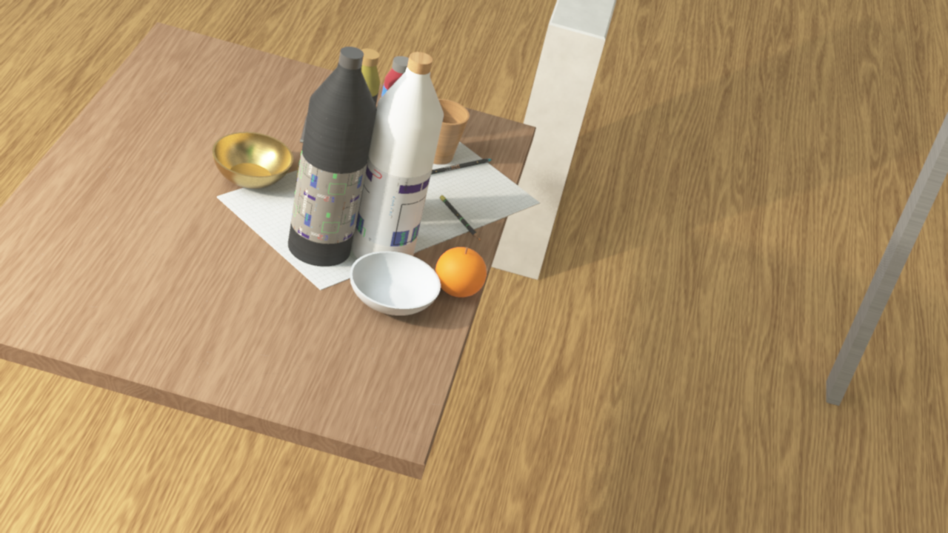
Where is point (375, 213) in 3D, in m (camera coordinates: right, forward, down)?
(-0.132, 2.025, -0.071)

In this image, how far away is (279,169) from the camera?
2.190 m

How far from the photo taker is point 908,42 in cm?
509.1

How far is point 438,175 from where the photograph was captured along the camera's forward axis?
2286mm

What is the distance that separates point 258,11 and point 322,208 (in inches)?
99.08

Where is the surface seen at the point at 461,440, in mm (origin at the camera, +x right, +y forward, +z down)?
(-25, 3122, 360)

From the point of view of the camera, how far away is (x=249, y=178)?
2.117 m

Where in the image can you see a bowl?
[252,159]

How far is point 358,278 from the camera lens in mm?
2023

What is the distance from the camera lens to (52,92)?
3.839 metres

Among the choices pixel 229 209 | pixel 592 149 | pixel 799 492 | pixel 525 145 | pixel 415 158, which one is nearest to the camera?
pixel 415 158

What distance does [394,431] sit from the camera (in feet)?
5.992

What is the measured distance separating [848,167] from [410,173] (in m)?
2.631

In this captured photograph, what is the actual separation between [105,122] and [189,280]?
1.254 ft

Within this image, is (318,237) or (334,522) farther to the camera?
(334,522)

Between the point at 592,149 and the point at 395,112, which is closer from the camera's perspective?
the point at 395,112

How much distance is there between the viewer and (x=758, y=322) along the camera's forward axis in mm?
3654

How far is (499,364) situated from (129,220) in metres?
1.417
